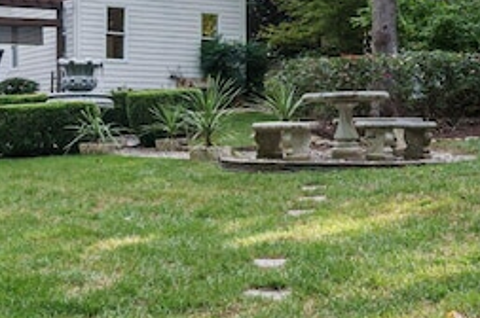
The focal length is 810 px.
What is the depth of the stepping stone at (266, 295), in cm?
354.3
